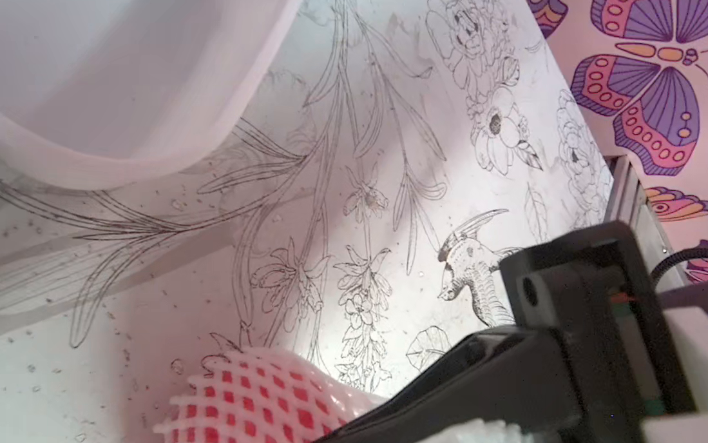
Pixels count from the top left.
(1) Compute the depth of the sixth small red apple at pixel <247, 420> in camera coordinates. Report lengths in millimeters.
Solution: 152 millimeters.
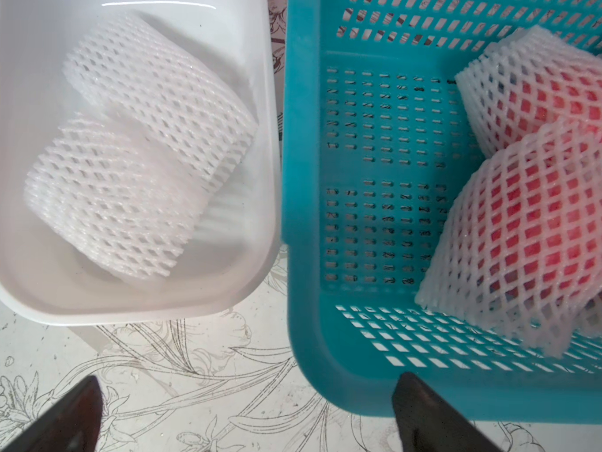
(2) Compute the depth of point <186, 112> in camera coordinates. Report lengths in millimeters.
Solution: 178 millimeters.
